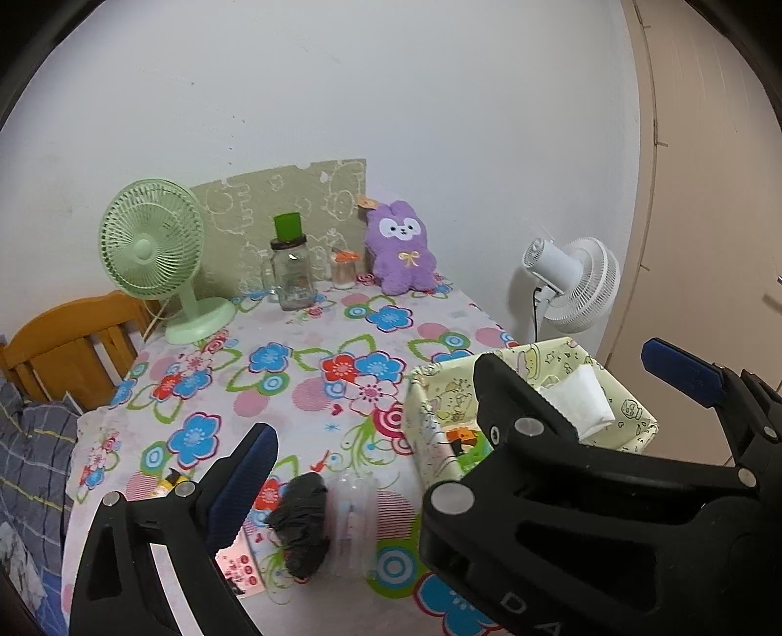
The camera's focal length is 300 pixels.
Question: Which is nearest the camera out of the small orange-topped jar and the green lid? Tell me briefly.
Answer: The green lid, I think.

Question: the purple plush rabbit, width
Tell me briefly.
Answer: 0.117 m wide.

Question: What's the distance from my viewpoint to the purple plush rabbit? Tell me briefly.
Answer: Around 0.600 m.

Question: What's the distance from my viewpoint to the green desk fan? Tell me briefly.
Answer: Roughly 0.365 m.

